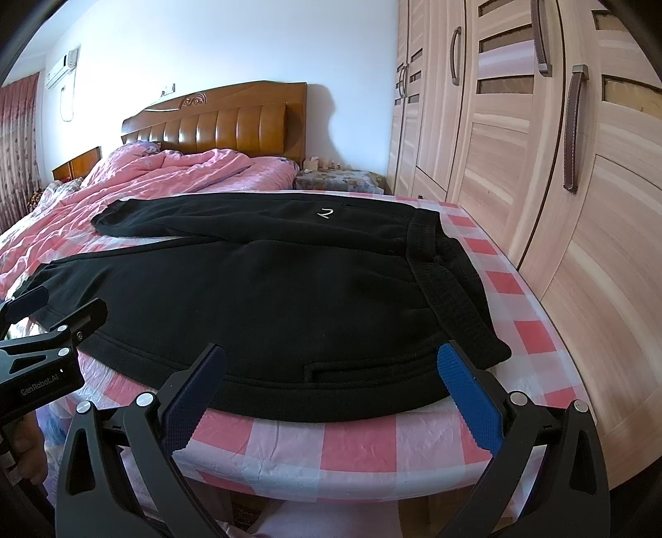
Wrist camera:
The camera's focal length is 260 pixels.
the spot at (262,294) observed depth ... 1ft
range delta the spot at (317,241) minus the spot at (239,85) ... -3ft
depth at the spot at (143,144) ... 5ft
